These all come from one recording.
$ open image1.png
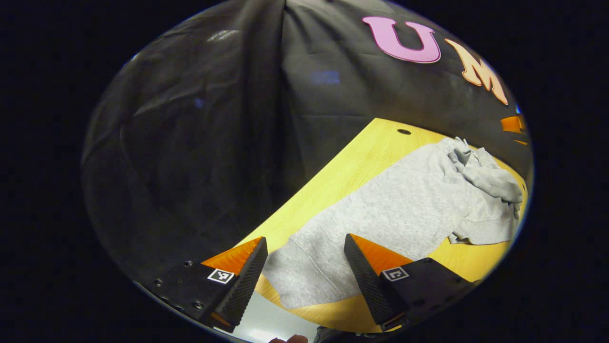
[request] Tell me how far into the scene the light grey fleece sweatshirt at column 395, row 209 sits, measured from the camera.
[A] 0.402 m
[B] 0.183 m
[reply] B
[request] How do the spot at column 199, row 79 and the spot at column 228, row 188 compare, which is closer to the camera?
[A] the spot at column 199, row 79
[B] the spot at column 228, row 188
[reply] A
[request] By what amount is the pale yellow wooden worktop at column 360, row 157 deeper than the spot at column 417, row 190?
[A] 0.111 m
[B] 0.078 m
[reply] A
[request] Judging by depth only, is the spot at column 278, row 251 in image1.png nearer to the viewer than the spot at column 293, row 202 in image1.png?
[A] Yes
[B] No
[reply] A
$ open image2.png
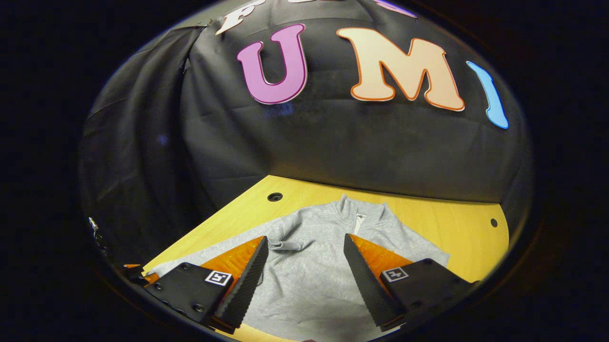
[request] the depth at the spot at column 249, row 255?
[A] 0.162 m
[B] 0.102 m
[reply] B
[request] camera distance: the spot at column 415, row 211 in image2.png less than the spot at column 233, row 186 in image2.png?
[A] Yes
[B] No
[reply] A
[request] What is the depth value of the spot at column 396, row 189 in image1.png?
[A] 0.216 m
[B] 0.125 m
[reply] A
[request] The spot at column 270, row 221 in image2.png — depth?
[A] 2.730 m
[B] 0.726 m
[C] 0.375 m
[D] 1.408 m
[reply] C
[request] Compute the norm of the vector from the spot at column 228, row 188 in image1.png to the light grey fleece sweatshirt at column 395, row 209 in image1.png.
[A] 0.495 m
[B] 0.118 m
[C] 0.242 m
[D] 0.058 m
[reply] A
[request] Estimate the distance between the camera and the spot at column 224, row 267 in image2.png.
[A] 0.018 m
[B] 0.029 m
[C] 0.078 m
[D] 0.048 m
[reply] C
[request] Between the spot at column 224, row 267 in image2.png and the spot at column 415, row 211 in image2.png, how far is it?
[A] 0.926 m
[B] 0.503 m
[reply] B
